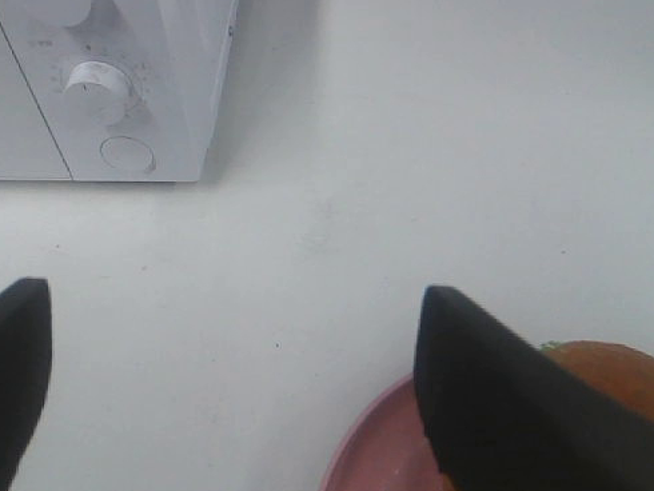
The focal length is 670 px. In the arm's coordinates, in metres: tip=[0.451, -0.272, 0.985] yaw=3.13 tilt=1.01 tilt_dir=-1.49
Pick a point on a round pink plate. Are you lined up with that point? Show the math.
Round pink plate: pixel (374, 462)
Spot straight below the gripper: below the image
Gap right in the image ~ 0.036 m
Gap up in the image ~ 0.029 m
Image right, in the arm's axes = (cos(yaw), sin(yaw)) = (cos(3.13), sin(3.13)) = (-1.000, 0.012)
Image up, in the arm's axes = (-sin(yaw), cos(yaw)) = (-0.012, -1.000)
Move = gap right * image right + gap up * image up = 0.036 * (-1.000, 0.012) + 0.029 * (-0.012, -1.000) = (-0.036, -0.029) m
New position = tip + move = (0.451, -0.272) + (-0.036, -0.029) = (0.415, -0.301) m
Length of the move = sqrt((-0.036)**2 + (-0.029)**2) = 0.046 m
Lined up (within 0.02 m)? 0.046 >= 0.02, so no
